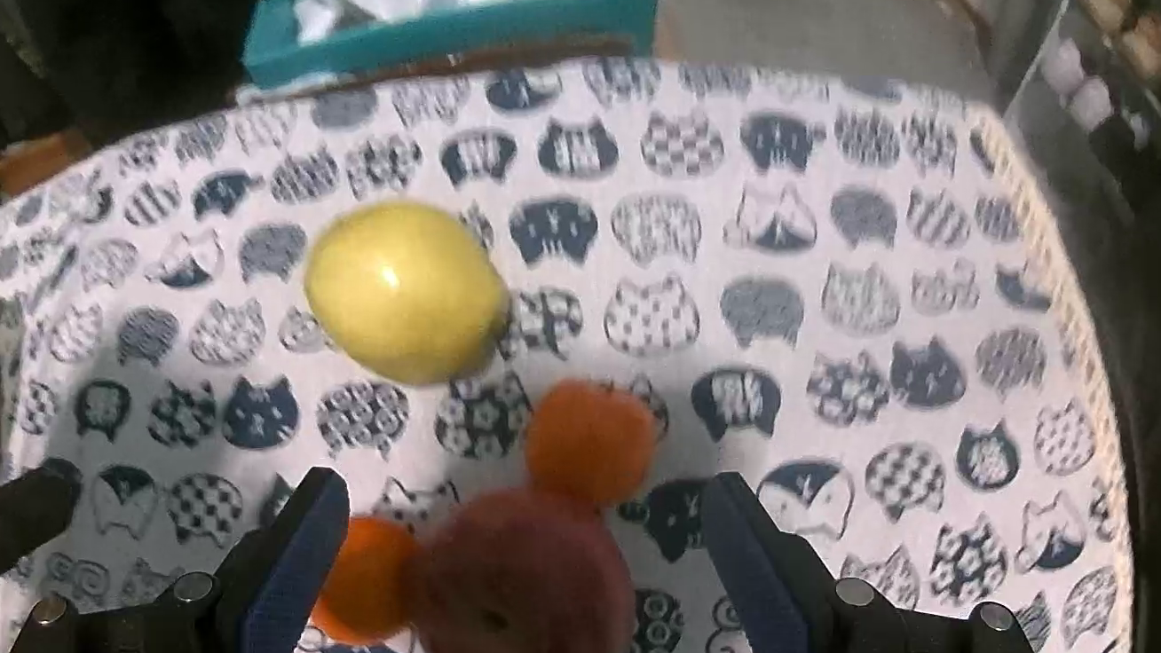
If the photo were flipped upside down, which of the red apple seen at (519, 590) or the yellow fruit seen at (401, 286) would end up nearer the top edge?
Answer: the red apple
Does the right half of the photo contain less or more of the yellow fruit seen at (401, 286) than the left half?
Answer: less
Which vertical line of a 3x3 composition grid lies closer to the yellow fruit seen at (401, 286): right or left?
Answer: left
